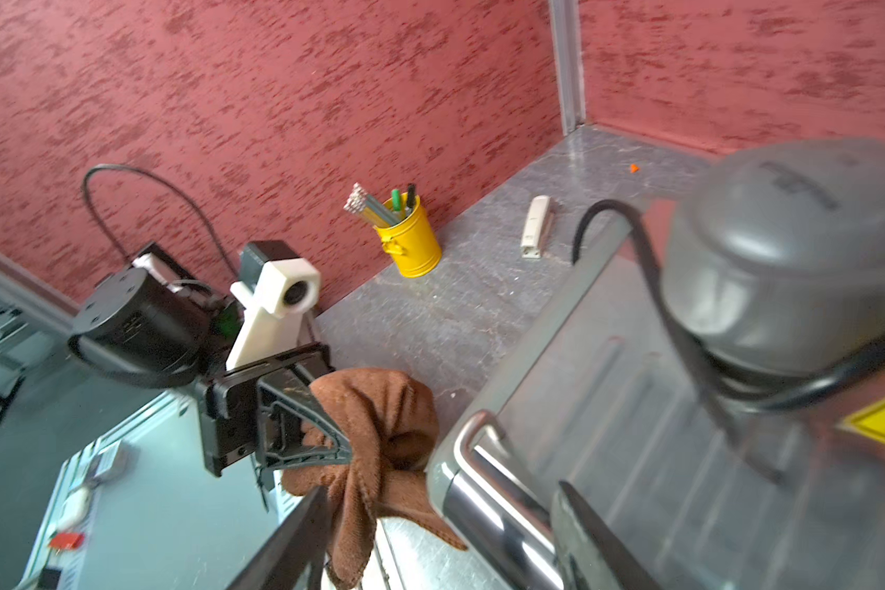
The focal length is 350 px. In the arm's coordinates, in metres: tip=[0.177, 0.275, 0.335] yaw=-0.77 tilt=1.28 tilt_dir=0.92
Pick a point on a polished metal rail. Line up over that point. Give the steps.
Polished metal rail: at (499, 490)
Going straight down, the gripper lands at: (483, 552)
Error right in the image ≈ 0.011 m
Error up in the image ≈ 0.015 m
Image right, in the arm's axes = (cos(yaw), sin(yaw)) = (cos(-0.77), sin(-0.77)) = (0.718, -0.696)
Image up, in the arm's axes = (-sin(yaw), cos(yaw)) = (0.696, 0.718)
Move = error right * image right + error up * image up = 0.011 * (0.718, -0.696) + 0.015 * (0.696, 0.718) = (0.018, 0.003) m
New position = tip + move = (0.177, 0.275) + (0.018, 0.003) = (0.195, 0.278) m
Length of the move = sqrt(0.018^2 + 0.003^2) = 0.018 m
Lined up before moving (within 0.02 m)? 0.018 < 0.02, so yes
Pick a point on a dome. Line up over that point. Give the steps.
Dome: at (808, 256)
Going straight down, the gripper lands at: (483, 552)
Error right in the image ≈ 0.117 m
Error up in the image ≈ 0.053 m
Image right, in the arm's axes = (cos(yaw), sin(yaw)) = (cos(-0.77), sin(-0.77)) = (0.718, -0.696)
Image up, in the arm's axes = (-sin(yaw), cos(yaw)) = (0.696, 0.718)
Move = error right * image right + error up * image up = 0.117 * (0.718, -0.696) + 0.053 * (0.696, 0.718) = (0.121, -0.043) m
New position = tip + move = (0.177, 0.275) + (0.121, -0.043) = (0.298, 0.232) m
Length of the move = sqrt(0.121^2 + (-0.043)^2) = 0.128 m
Lined up before moving (within 0.02 m)? 0.128 >= 0.02, so no
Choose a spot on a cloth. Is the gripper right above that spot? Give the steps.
Cloth: at (374, 435)
Going straight down, the gripper lands at: (483, 552)
Error right in the image ≈ -0.070 m
Error up in the image ≈ 0.068 m
Image right, in the arm's axes = (cos(yaw), sin(yaw)) = (cos(-0.77), sin(-0.77)) = (0.718, -0.696)
Image up, in the arm's axes = (-sin(yaw), cos(yaw)) = (0.696, 0.718)
Move = error right * image right + error up * image up = -0.070 * (0.718, -0.696) + 0.068 * (0.696, 0.718) = (-0.003, 0.098) m
New position = tip + move = (0.177, 0.275) + (-0.003, 0.098) = (0.174, 0.373) m
Length of the move = sqrt((-0.003)^2 + 0.098^2) = 0.098 m
Lined up (within 0.02 m)? 0.098 >= 0.02, so no
